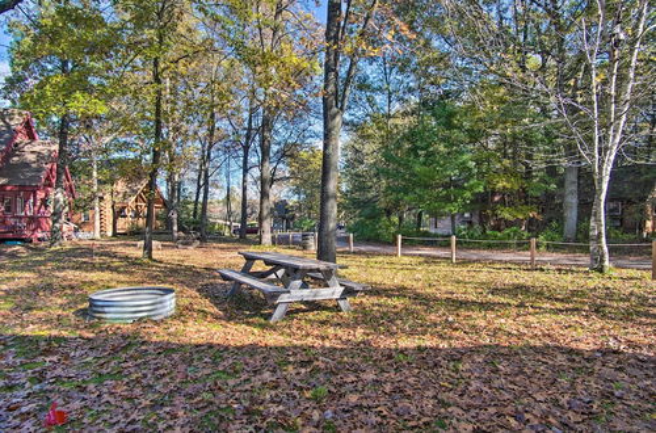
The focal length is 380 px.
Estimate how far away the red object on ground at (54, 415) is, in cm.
285.9
